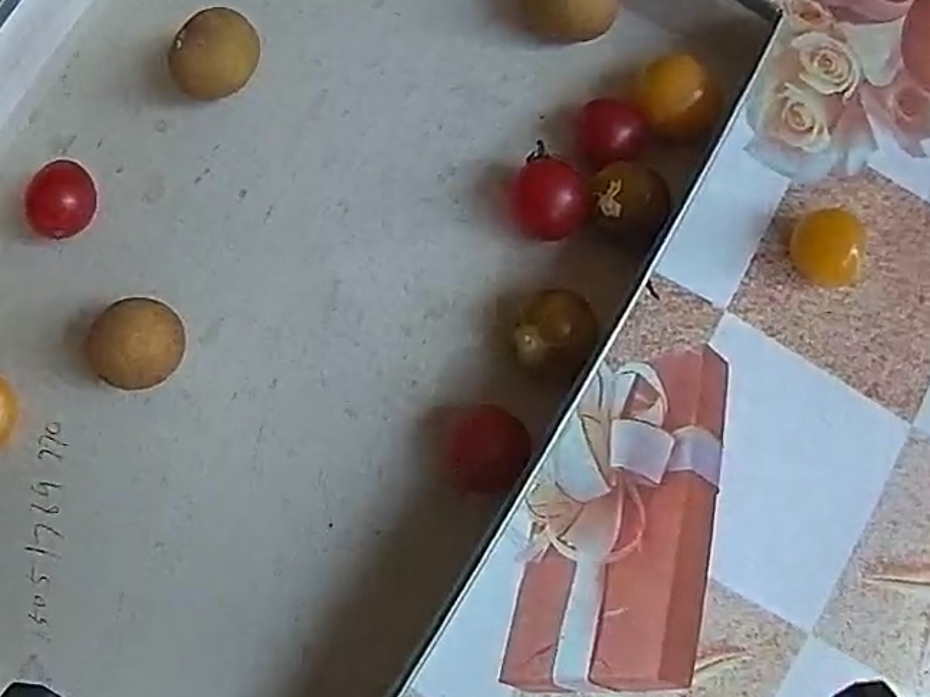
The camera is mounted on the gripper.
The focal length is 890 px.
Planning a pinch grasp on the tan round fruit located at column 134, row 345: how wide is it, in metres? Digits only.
0.026
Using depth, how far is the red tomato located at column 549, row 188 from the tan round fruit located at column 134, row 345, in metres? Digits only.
0.115
